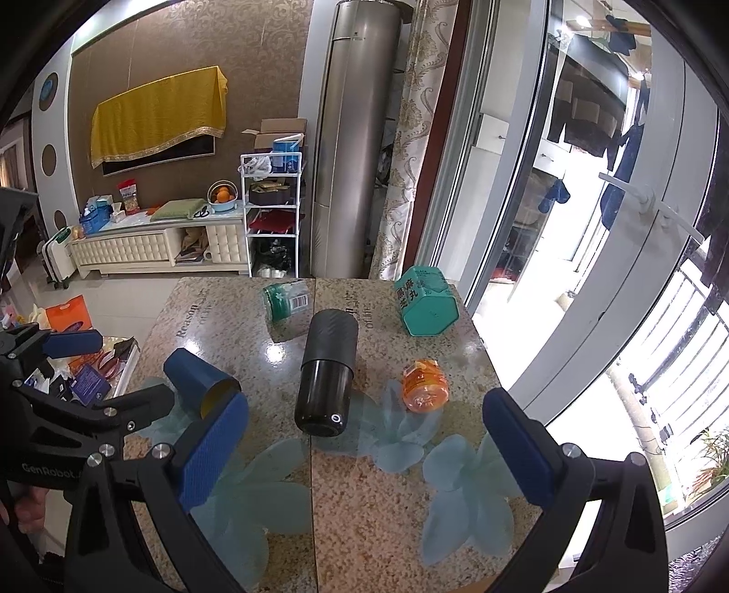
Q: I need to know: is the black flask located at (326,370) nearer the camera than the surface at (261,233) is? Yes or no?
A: Yes
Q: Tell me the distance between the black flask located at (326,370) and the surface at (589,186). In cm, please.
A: 226.5 cm
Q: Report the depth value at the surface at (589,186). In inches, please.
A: 56.8 in
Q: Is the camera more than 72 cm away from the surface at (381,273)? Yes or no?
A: Yes
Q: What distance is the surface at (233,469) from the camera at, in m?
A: 0.286 m
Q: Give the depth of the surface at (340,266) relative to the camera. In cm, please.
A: 168.8 cm
